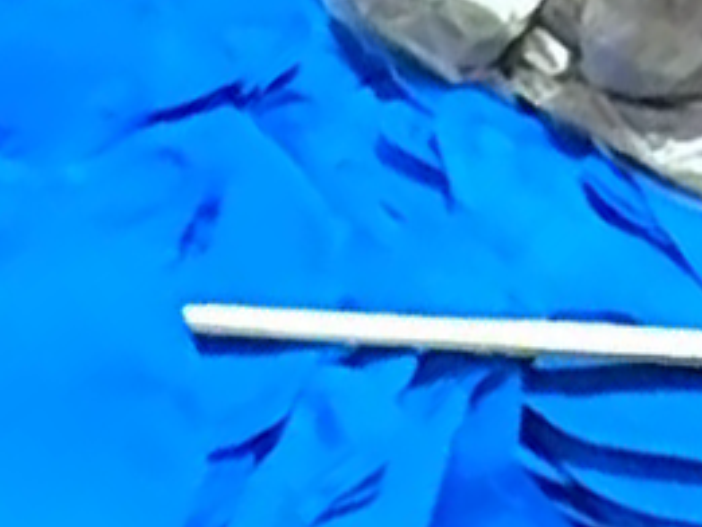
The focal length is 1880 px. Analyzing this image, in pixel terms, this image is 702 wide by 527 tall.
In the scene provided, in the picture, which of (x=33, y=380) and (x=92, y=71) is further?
(x=92, y=71)

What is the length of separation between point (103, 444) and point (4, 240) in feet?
0.197

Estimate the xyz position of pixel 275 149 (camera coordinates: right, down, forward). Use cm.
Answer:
(-1.6, -2.5, 41.7)

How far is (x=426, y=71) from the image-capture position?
0.457 metres

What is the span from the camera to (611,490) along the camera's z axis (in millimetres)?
396

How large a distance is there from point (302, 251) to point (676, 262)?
3.50 inches

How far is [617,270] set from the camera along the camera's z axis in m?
0.423

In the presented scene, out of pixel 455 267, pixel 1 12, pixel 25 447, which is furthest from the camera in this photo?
pixel 1 12

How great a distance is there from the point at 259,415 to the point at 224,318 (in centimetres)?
2.2

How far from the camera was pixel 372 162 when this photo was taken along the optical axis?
429mm

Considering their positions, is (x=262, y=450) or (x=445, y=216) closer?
(x=262, y=450)

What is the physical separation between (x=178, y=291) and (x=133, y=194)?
2.5 centimetres

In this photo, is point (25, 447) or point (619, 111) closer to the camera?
point (25, 447)

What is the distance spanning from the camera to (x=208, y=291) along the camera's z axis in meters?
0.385

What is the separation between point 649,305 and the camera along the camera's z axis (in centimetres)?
41.8

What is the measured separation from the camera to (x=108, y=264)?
383 millimetres

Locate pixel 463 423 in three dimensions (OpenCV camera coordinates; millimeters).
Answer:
(24, 33, 393)

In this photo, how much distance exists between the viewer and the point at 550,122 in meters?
0.457

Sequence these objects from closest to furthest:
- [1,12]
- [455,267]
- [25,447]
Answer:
[25,447] → [455,267] → [1,12]

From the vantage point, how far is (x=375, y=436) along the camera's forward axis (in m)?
0.381

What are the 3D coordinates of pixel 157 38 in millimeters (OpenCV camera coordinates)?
(-45, -53, 445)

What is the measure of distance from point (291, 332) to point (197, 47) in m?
0.088

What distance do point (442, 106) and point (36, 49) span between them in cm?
9.7
